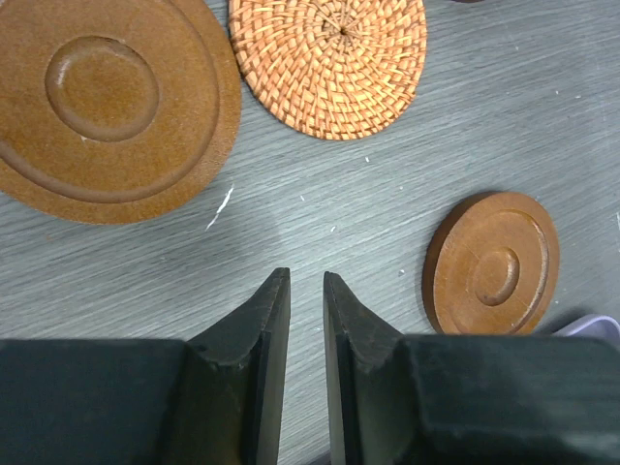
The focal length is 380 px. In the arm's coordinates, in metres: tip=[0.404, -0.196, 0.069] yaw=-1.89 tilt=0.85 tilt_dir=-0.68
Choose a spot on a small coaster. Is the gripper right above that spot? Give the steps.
Small coaster: pixel (494, 263)
Spot straight below the gripper: (269, 257)
Error right in the image: about 0.152 m
Error up in the image: about -0.011 m
Image right, in the arm's axes = (cos(yaw), sin(yaw)) = (cos(-1.89), sin(-1.89)) = (-0.314, -0.949)
Image up, in the arm's axes = (-sin(yaw), cos(yaw)) = (0.949, -0.314)
Move = error right * image right + error up * image up = 0.152 * (-0.314, -0.949) + (-0.011) * (0.949, -0.314) = (-0.058, -0.141) m
Goal = tip + move = (0.404, -0.196) + (-0.058, -0.141) = (0.346, -0.337) m
Length of the move = sqrt((-0.058)^2 + (-0.141)^2) = 0.152 m
Lined up (within 0.02 m)? 0.152 >= 0.02, so no
